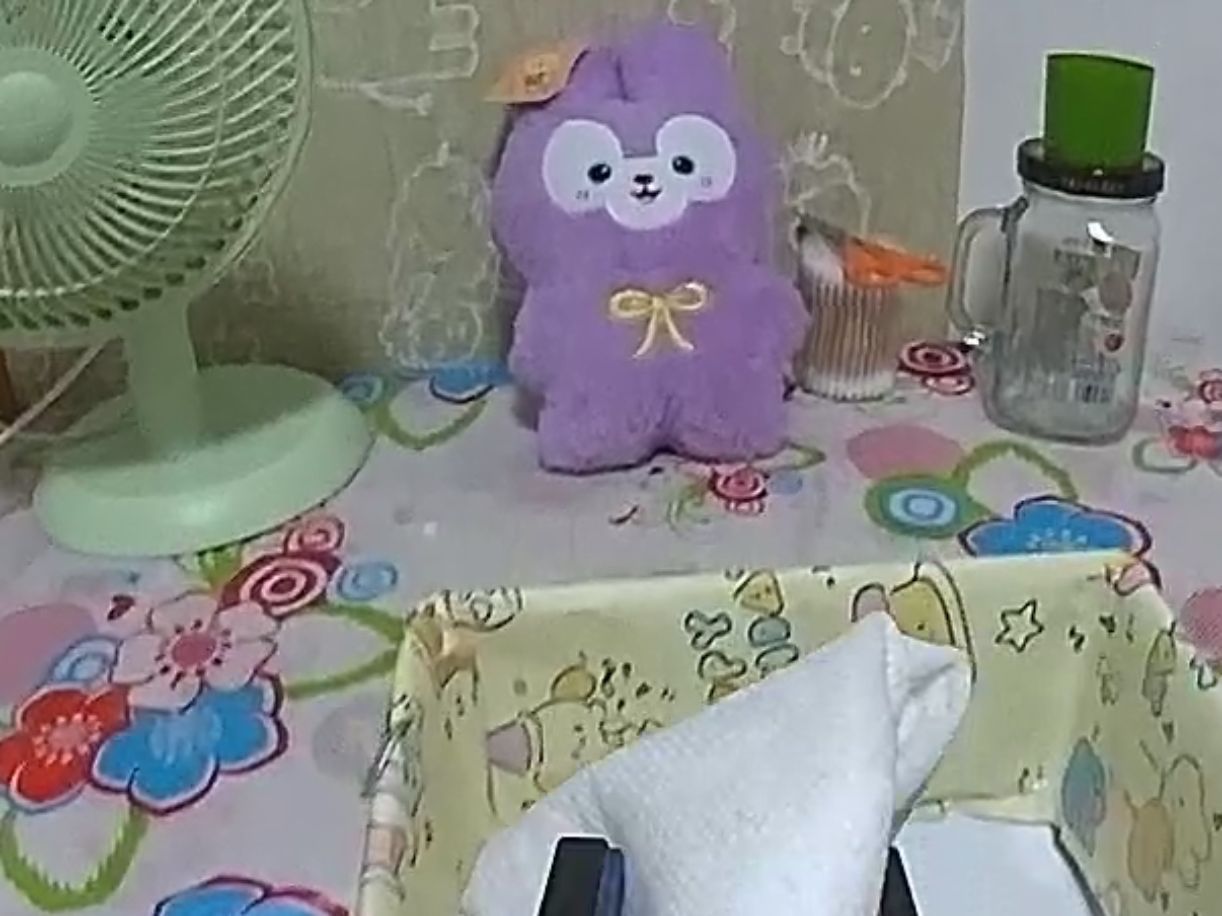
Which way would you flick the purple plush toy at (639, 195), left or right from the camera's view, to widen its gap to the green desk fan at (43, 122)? Right.
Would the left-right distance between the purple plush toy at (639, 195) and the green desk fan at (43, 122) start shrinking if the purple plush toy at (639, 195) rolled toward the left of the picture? Yes.
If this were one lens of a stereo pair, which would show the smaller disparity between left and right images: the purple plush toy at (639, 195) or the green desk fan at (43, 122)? The purple plush toy.
